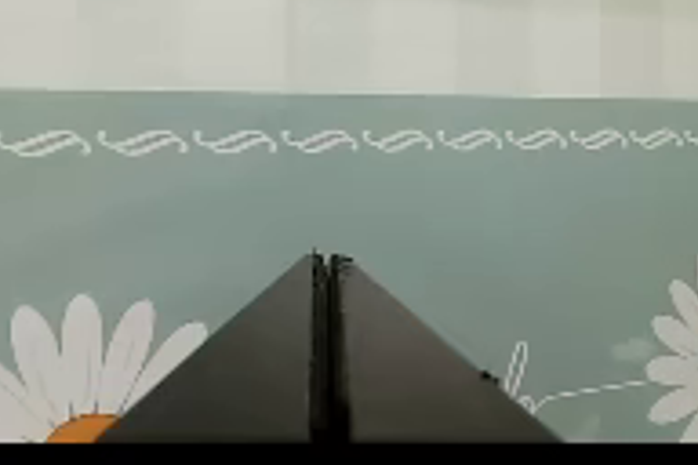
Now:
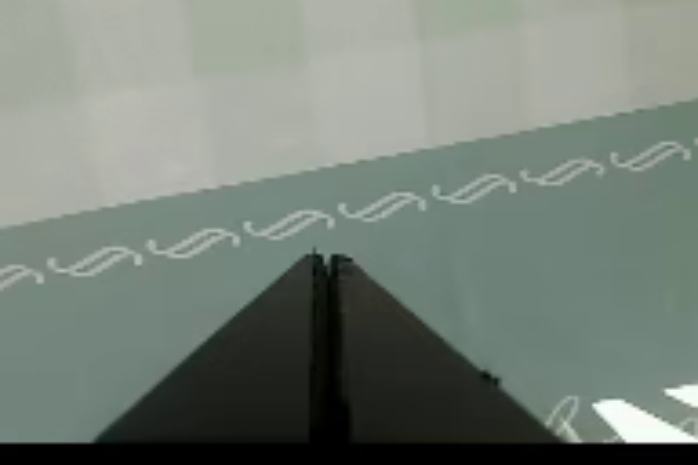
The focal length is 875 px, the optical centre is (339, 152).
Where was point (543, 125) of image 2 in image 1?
[385, 92]
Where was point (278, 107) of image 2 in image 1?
[145, 23]
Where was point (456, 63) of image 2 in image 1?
[314, 20]
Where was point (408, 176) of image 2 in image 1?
[261, 116]
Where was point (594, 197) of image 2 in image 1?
[424, 169]
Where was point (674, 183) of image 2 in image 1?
[491, 168]
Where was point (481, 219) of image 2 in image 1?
[324, 171]
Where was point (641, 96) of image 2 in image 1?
[467, 84]
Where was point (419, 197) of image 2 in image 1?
[269, 139]
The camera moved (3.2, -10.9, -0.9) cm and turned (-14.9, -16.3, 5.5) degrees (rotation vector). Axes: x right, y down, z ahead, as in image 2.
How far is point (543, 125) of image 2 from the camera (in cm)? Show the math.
Match in image 1: (385, 92)
Lens distortion: small
Without the rotation = (385, 92) rotated by (14.9, 16.3, -5.5) degrees = (638, -176)
Shift in y = -176 - 125 = -301 px
Pixels from centre = -176 - 152 = -328 px
Depth = (focal length · move down - pixels from centre · move ahead) / shift = (875 · (-10.9) - (-328) · (-0.9)) / (-301) = (-9537.5 - 295.2) / (-301) = -9832.7 / (-301) = 32.7 cm
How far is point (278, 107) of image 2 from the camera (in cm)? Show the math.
Match in image 1: (145, 23)
Lens distortion: small
Without the rotation = (145, 23) rotated by (14.9, 16.3, -5.5) degrees = (370, -211)
Shift in y = -211 - 107 = -318 px
Pixels from centre = -211 - 152 = -363 px
Depth = (focal length · move down - pixels from centre · move ahead) / shift = (875 · (-10.9) - (-363) · (-0.9)) / (-318) = (-9537.5 - 326.7) / (-318) = -9864.2 / (-318) = 31.0 cm
